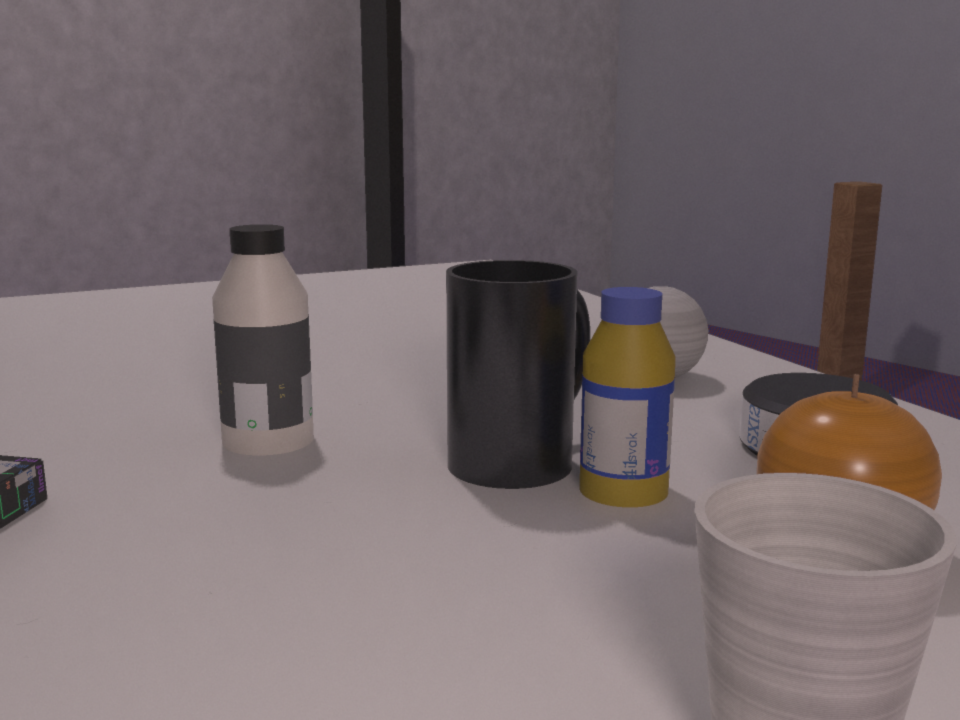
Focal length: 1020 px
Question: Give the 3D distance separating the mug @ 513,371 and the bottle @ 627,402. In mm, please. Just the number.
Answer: 60

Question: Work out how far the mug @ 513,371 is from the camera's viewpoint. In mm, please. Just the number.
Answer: 517

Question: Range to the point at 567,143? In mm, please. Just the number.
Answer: 4381

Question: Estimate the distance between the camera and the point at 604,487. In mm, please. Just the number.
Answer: 512

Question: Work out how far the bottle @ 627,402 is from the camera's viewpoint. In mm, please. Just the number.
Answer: 496

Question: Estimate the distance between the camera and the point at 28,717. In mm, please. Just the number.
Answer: 341

